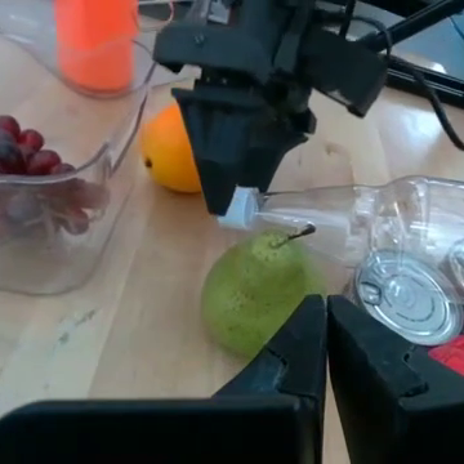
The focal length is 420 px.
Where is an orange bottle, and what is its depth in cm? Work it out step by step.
Pixel: (96, 21)
Endpoints: (58, 46), (133, 46)
Size in pixels = 133 − 58 = 75 px
Physical size ≈ 7.0 cm
Distance from the camera = focal length × physical size ÷ size in pixels = 420 × 7.0 ÷ 75 = 39.2 cm
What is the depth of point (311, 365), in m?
0.068
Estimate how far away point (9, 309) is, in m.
0.248
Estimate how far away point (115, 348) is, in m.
0.249
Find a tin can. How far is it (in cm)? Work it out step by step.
Pixel: (400, 288)
Endpoints: (360, 264), (460, 328)
Size in pixels = √((460 − 360)² + (328 − 264)²) = 119 px
Physical size ≈ 8.2 cm
Distance from the camera = focal length × physical size ÷ size in pixels = 420 × 8.2 ÷ 119 = 28.9 cm
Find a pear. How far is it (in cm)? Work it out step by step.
Pixel: (262, 277)
Endpoints: (208, 331), (303, 247)
Size in pixels = √((303 − 208)² + (331 − 247)²) = 127 px
Physical size ≈ 7.7 cm
Distance from the camera = focal length × physical size ÷ size in pixels = 420 × 7.7 ÷ 127 = 25.5 cm
